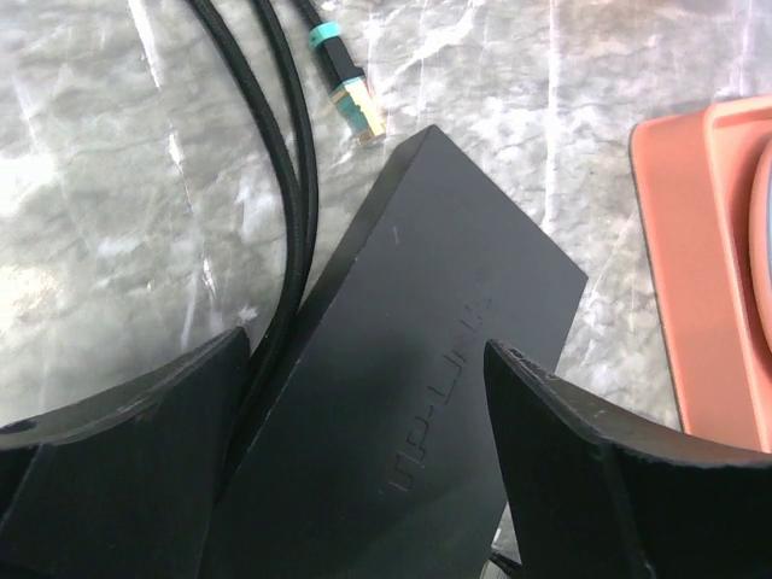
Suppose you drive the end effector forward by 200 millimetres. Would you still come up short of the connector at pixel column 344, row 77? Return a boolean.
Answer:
False
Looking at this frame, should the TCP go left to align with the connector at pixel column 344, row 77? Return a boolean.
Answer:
True
